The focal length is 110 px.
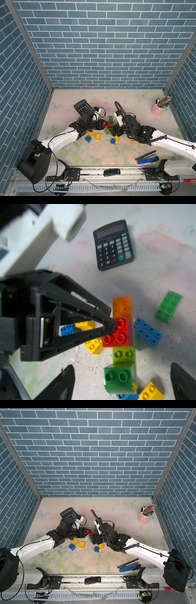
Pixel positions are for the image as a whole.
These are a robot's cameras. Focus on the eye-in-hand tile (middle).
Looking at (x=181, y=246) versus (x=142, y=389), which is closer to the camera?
(x=142, y=389)

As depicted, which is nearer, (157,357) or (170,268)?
(157,357)

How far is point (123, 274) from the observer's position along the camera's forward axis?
0.331 meters

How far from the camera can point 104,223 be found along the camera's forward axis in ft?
1.561

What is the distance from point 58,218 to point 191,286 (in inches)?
11.52

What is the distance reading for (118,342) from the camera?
0.403 ft

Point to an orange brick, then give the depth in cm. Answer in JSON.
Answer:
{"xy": [121, 306], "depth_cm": 16.6}

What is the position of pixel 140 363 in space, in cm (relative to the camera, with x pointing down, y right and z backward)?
(12.1, 9.2, -21.7)

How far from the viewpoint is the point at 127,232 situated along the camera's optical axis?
1.192ft

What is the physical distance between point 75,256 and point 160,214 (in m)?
0.346

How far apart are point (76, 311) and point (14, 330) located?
0.142 ft

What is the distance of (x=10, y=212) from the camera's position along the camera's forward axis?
102 mm

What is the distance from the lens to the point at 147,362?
0.212m

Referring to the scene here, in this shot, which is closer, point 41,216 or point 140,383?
point 41,216

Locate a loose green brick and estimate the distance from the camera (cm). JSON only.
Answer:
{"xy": [168, 306], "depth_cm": 21.9}

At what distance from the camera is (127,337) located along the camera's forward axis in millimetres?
122

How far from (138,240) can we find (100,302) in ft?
1.028

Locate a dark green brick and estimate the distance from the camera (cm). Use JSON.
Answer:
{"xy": [119, 376], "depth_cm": 11.2}

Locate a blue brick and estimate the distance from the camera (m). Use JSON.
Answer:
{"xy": [148, 332], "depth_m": 0.218}

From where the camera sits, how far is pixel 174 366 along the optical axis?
0.249 feet

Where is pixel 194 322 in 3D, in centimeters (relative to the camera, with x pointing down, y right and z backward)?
(4.1, 20.8, -20.1)

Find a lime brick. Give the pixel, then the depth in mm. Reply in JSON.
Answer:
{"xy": [123, 354], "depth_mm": 148}
